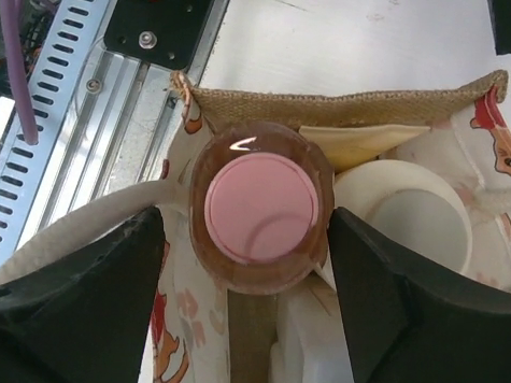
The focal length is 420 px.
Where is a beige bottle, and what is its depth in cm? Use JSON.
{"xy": [405, 217], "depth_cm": 16.0}
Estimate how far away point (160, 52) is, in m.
0.325
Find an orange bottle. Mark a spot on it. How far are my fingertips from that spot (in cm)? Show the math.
Where the fingertips would meet: at (246, 216), depth ≈ 14.9 cm
Orange bottle: at (259, 209), depth ≈ 11.1 cm
Ahead = object depth − fingertip depth = 11.1 − 14.9 = -3.8 cm
Right of the fingertips ≈ 0.4 cm
Down from the fingertips ≈ -0.6 cm
Distance = √(ahead² + right² + down²) = √((-3.8)² + 0.4² + (-0.6)²) = 3.9 cm
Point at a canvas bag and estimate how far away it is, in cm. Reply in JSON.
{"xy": [335, 107], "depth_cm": 16.9}
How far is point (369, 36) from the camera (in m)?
0.323
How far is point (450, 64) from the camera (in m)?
0.319
